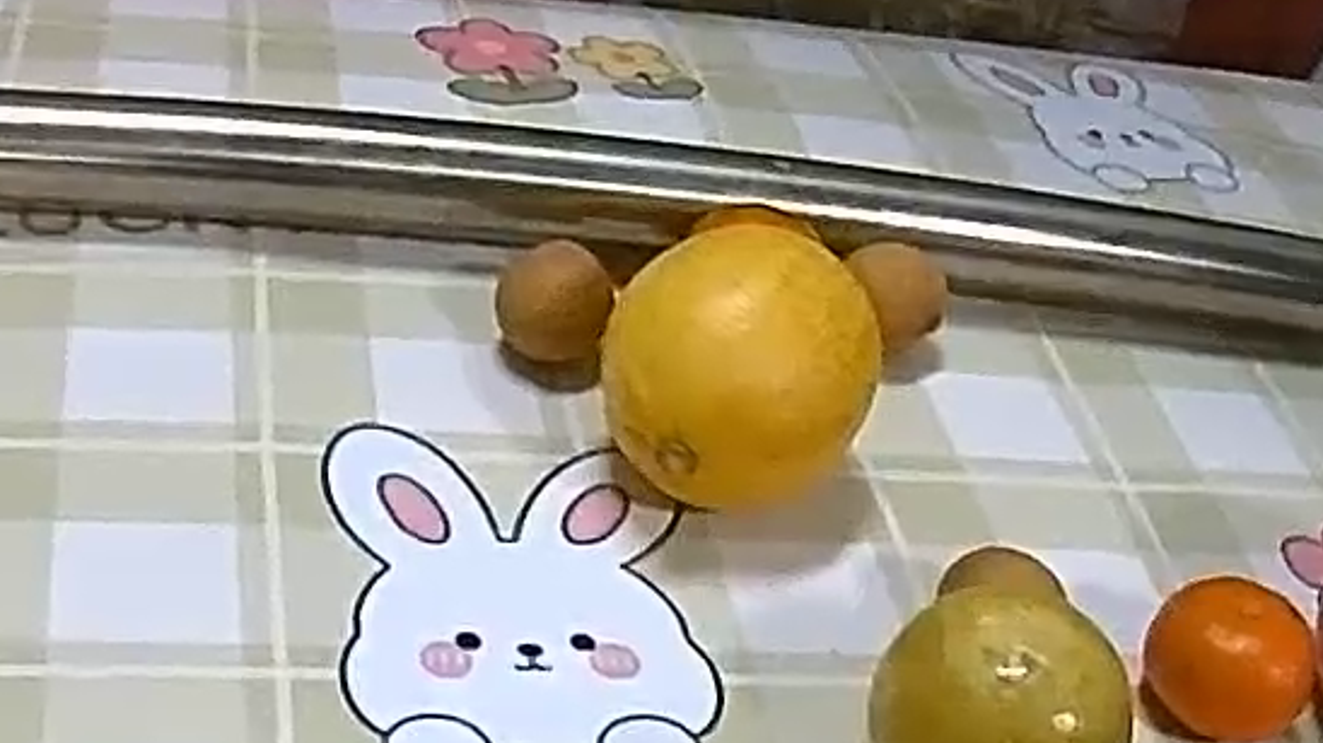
Question: would the yellow fruit at pixel (737, 360) be more than 8 cm across
Answer: no

Question: What's the spatial distance between the small round brown fruit at pixel (551, 305) and the yellow fruit at pixel (737, 360) in cm? A rough figure will do. Tell me briefly.
Answer: The distance is about 6 cm.

